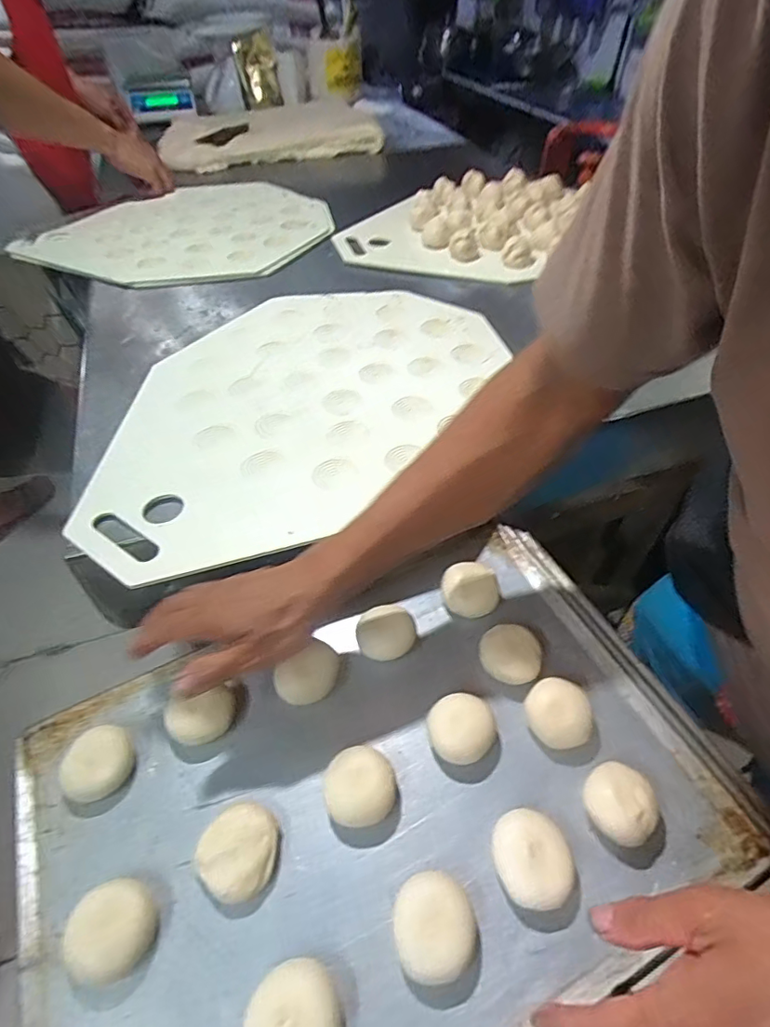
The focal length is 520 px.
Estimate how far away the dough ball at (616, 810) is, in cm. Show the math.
Endpoints: (622, 763), (622, 847)
Actual size ≈ 5.8 cm
Size in the image = 847 − 763 = 84 px
Depth = focal length × actual size / size in the image = 520 × 5.8 / 84 = 35.9 cm
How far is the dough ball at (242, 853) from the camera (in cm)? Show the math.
Endpoints: (237, 803), (236, 905)
Actual size ≈ 6.9 cm
Size in the image = √((237 − 236)² + (905 − 803)²) = 102 px
Depth = focal length × actual size / size in the image = 520 × 6.9 / 102 = 35.2 cm
